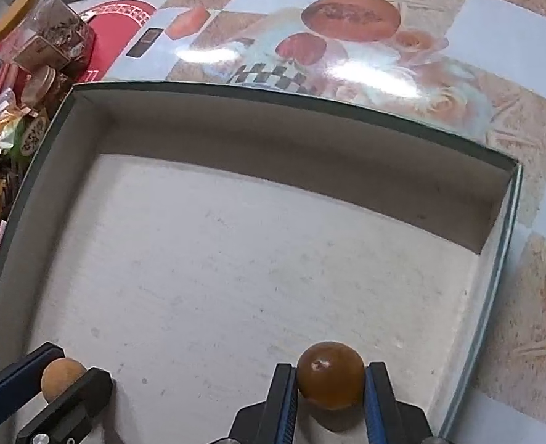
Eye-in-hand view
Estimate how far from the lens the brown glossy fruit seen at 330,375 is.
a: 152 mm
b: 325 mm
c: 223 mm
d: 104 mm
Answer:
d
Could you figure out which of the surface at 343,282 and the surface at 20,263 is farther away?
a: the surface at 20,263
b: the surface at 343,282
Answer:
a
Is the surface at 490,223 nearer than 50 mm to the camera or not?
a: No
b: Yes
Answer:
a
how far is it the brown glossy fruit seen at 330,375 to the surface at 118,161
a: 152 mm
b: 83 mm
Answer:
a
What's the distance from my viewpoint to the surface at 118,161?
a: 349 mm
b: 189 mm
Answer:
b
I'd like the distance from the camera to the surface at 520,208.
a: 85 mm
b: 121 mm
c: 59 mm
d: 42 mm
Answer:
b
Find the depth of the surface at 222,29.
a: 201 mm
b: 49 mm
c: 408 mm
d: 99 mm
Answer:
a
